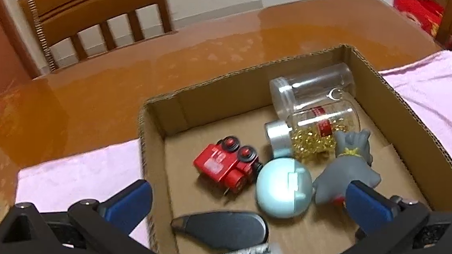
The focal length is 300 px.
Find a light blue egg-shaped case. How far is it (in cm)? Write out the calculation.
Location: (283, 192)
Edge pixels: (255, 188), (313, 188)
Size in pixels = 313 − 255 = 58 px
Actual size ≈ 5.1 cm
Distance from the camera = focal length × actual size / size in pixels = 300 × 5.1 / 58 = 26.4 cm
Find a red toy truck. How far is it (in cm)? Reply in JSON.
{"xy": [226, 166], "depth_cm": 27.6}
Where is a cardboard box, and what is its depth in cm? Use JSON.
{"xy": [425, 134], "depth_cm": 23.7}
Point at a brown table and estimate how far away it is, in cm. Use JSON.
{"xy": [132, 83], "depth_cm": 45.0}
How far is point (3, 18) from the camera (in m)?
1.44
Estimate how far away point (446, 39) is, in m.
0.52
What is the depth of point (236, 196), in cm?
28.4
